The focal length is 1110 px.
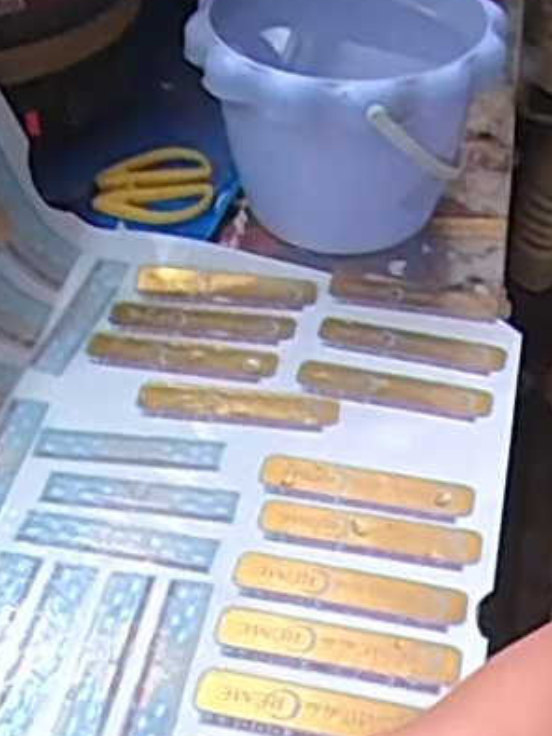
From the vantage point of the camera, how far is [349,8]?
2.071 feet

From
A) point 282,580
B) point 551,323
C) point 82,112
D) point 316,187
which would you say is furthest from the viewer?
point 551,323

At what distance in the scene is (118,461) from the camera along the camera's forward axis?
1.616ft

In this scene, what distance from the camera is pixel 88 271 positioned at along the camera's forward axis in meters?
0.585

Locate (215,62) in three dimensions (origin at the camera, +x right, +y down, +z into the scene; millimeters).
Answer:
(-28, -142, 532)

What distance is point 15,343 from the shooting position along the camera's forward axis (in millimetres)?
549

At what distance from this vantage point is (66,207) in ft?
1.984

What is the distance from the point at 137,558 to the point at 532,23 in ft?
3.186

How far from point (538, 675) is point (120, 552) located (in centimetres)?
22.2

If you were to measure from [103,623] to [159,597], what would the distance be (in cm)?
2.4

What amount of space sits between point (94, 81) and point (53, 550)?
1.067 ft

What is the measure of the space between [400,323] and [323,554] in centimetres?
15.1

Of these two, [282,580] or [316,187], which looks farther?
[316,187]

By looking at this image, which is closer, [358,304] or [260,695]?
[260,695]

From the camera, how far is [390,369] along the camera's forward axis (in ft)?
1.755

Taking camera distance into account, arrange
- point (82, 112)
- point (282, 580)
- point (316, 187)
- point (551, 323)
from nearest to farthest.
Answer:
point (282, 580) < point (316, 187) < point (82, 112) < point (551, 323)

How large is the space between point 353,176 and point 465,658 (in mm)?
250

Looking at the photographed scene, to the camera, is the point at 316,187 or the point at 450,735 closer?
the point at 450,735

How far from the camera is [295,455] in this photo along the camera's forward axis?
1.619 ft

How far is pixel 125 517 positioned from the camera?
470 millimetres

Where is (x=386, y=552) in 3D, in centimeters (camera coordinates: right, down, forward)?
(4.6, 7.6, 45.3)

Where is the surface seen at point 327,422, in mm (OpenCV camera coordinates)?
(24, 25, 512)

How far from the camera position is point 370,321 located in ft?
1.849
